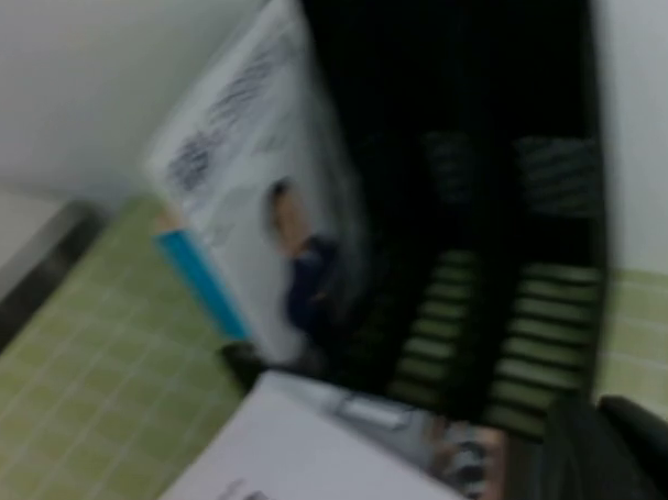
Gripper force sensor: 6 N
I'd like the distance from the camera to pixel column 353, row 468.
0.375 meters
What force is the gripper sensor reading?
6 N
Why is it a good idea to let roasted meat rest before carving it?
Resting helps the meat keep its juices when it is cut.
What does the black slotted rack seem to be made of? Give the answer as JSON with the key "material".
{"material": "plastic"}
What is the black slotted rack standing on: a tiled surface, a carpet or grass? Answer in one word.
Tiles
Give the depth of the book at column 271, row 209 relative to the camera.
0.448 meters
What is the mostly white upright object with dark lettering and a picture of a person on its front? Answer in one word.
Book
